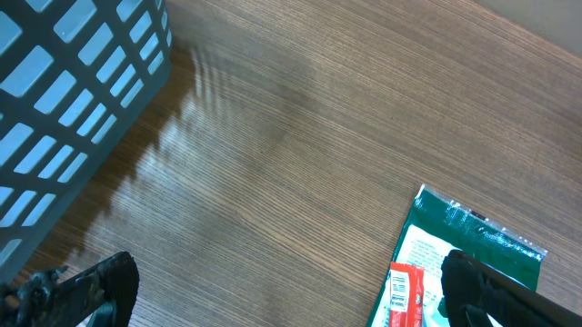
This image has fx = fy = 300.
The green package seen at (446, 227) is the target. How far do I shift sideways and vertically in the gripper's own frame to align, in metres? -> Shift 0.154 metres right and 0.113 metres down.
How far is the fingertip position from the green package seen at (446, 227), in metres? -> My estimate: 0.252 metres.
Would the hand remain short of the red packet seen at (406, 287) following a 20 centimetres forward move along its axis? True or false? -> false
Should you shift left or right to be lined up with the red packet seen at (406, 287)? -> Right, as far as I can tell.
